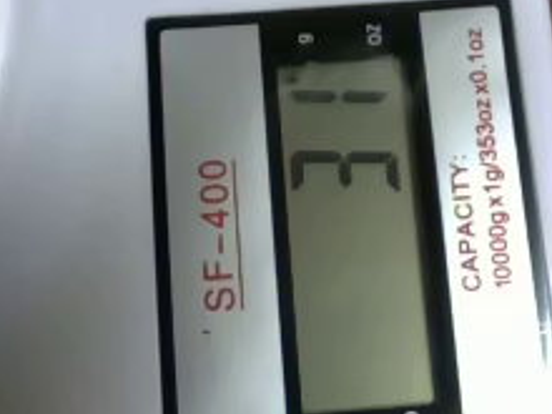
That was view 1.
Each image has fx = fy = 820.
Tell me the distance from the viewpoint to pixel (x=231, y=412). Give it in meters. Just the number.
0.114
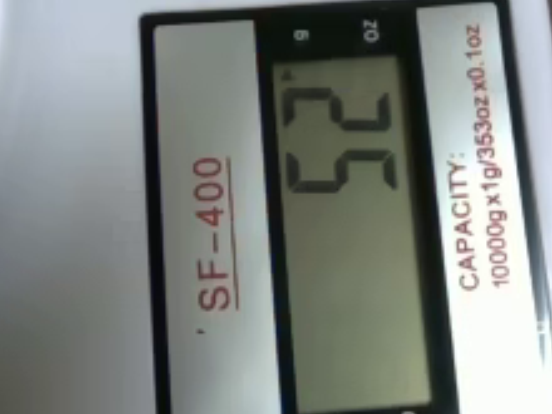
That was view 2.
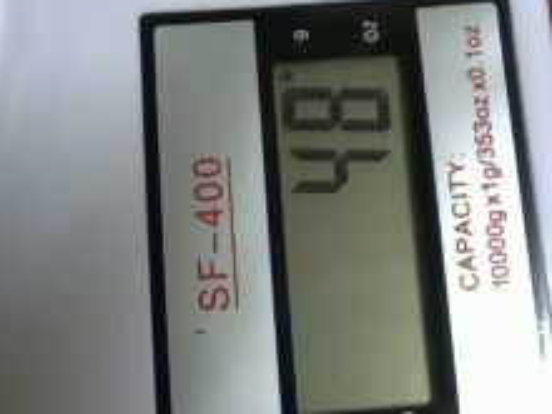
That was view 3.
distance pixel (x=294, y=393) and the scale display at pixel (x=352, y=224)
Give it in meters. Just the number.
0.025
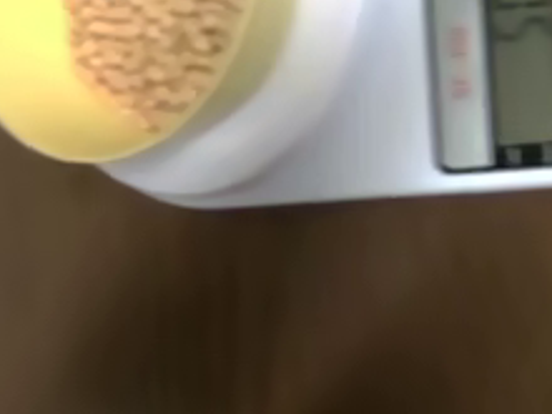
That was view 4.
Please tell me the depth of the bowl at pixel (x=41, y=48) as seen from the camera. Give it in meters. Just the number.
0.285
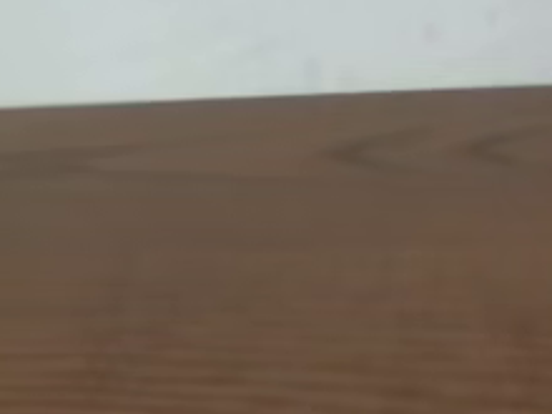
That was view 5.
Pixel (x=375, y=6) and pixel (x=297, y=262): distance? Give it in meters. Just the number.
0.234
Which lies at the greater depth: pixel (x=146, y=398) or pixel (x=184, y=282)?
pixel (x=184, y=282)
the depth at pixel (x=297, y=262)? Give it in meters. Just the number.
0.427
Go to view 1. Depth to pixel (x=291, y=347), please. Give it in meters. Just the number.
0.115
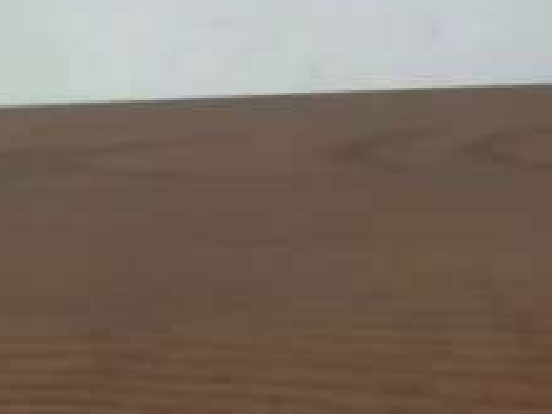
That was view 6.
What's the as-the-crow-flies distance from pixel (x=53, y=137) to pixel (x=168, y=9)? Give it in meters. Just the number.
0.124
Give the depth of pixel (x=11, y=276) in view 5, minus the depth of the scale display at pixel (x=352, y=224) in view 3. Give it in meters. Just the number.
0.322
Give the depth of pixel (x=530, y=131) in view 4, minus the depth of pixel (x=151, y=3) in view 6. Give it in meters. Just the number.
-0.356
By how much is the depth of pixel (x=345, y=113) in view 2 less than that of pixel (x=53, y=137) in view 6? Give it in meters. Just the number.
0.472
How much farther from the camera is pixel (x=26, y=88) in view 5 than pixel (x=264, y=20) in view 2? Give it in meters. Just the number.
0.514
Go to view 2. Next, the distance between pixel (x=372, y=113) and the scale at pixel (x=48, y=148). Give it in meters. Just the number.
0.048
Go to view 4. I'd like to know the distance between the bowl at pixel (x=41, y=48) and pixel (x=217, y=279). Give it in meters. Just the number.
0.108
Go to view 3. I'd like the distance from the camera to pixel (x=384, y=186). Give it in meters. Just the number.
0.118
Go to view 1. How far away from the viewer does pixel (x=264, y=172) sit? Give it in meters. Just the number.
0.121
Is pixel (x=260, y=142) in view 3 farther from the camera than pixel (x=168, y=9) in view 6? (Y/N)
N
